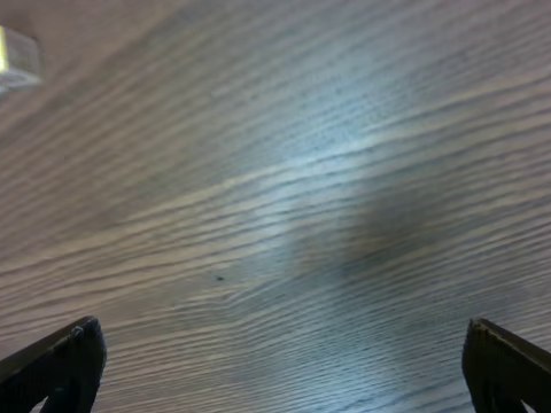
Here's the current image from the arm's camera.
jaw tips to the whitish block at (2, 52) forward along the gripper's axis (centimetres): 18.5
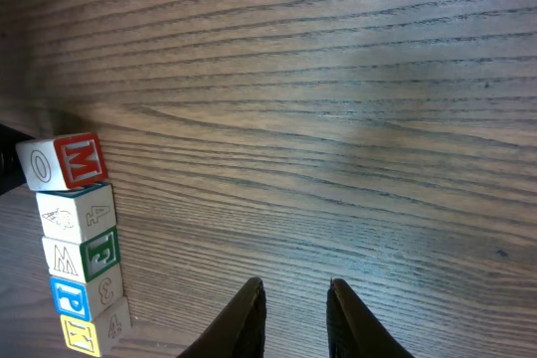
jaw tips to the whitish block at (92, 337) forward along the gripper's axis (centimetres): 8.2
